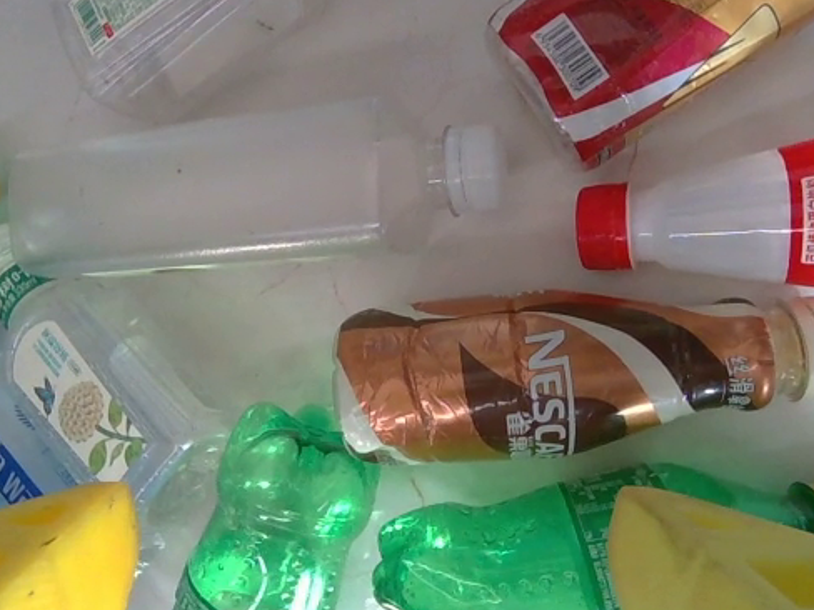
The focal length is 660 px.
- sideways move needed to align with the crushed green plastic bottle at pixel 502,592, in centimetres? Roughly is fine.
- Right: 4 centimetres
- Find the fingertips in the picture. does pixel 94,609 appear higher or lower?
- Lower
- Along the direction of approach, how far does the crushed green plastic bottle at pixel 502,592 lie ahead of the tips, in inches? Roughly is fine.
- 3 inches
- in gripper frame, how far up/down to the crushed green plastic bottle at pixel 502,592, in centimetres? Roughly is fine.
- Down: 10 centimetres
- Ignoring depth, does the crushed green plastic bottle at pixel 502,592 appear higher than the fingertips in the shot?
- No
